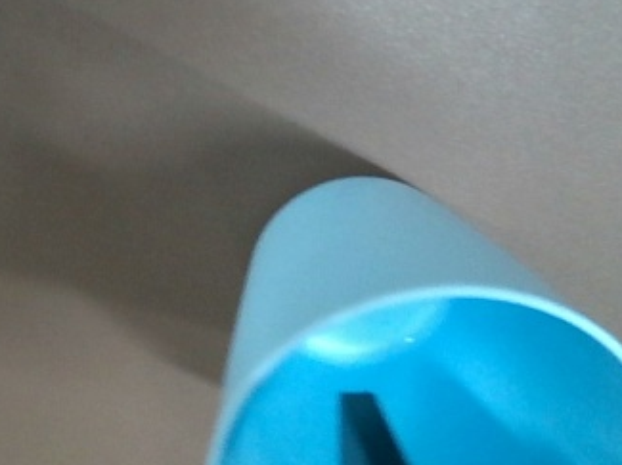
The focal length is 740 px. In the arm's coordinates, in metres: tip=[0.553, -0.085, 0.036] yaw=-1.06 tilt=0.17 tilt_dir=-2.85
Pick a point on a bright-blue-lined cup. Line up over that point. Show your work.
Bright-blue-lined cup: pixel (513, 400)
Spot straight below the gripper: (175, 313)
Offset right in the image ~ 0.077 m
Offset up in the image ~ 0.004 m
Image right, in the arm's axes = (cos(yaw), sin(yaw)) = (cos(-1.06), sin(-1.06)) = (0.489, -0.872)
Image up, in the arm's axes = (-sin(yaw), cos(yaw)) = (0.872, 0.489)
Move = offset right * image right + offset up * image up = 0.077 * (0.489, -0.872) + 0.004 * (0.872, 0.489) = (0.041, -0.065) m
New position = tip + move = (0.553, -0.085) + (0.041, -0.065) = (0.594, -0.150) m
Distance to move = sqrt(0.041**2 + (-0.065)**2) = 0.077 m
Lined up before moving (within 0.02 m)? 0.077 >= 0.02, so no
